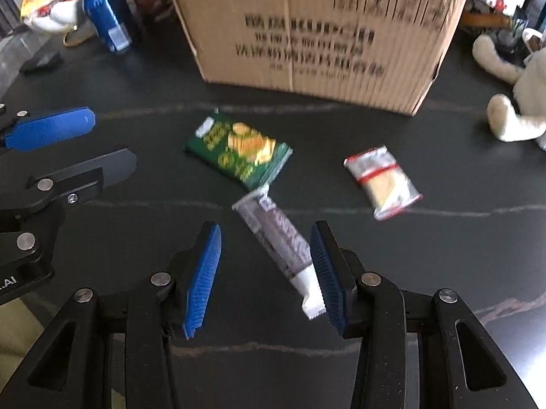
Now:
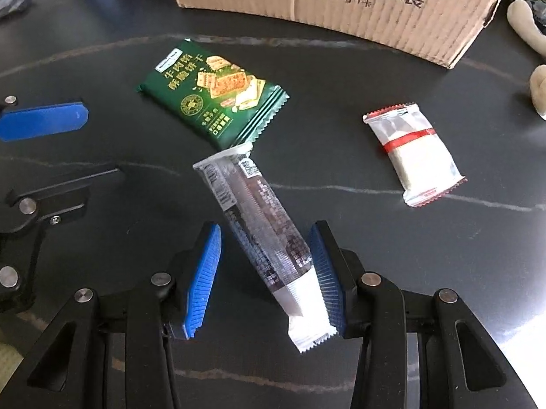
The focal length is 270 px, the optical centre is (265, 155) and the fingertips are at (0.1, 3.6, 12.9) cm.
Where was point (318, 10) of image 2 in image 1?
[310, 84]
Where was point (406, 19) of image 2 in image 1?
[373, 85]
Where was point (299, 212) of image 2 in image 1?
[302, 229]
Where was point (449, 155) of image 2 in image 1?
[410, 181]
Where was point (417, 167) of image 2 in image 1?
[383, 192]
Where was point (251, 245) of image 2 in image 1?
[272, 251]
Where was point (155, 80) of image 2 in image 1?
[196, 142]
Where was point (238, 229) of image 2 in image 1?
[264, 243]
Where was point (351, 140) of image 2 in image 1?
[336, 177]
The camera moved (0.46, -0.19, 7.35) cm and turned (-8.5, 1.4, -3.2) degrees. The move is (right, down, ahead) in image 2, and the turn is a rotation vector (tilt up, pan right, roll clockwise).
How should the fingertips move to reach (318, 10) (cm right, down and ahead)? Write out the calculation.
Same point in image 1: (310, 84)
Lens distortion: too large to triangulate
Depth: about 16.6 cm
Right of the camera: about 3.7 cm
Down from the camera: about -10.1 cm
From the fingertips = (right, down, depth) - fingertips = (3.7, -10.1, 16.6) - (0.1, 3.6, 12.9) = (3.6, -13.7, 3.7) cm
Between the fingers? no
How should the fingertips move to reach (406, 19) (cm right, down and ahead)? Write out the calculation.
Same point in image 1: (373, 85)
Lens distortion: too large to triangulate
Depth: about 14.3 cm
Right of the camera: about 9.2 cm
Down from the camera: about -8.9 cm
From the fingertips = (right, down, depth) - fingertips = (9.2, -8.9, 14.3) - (0.1, 3.6, 12.9) = (9.1, -12.5, 1.4) cm
Between the fingers? no
